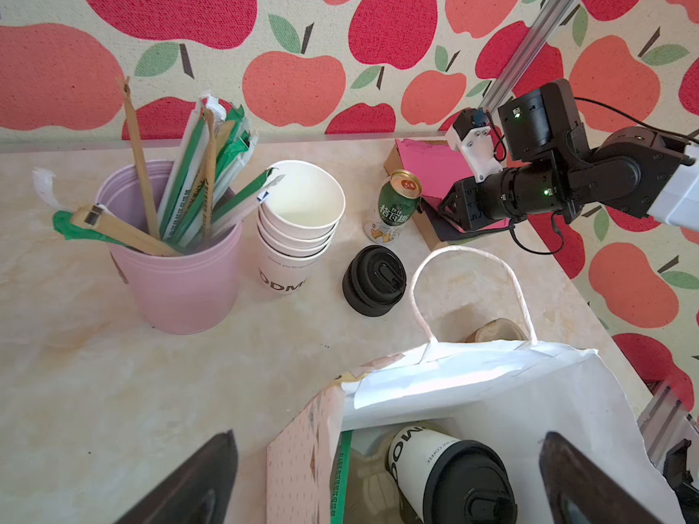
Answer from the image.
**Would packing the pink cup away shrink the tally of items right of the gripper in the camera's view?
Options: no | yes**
no

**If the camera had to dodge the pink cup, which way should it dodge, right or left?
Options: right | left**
right

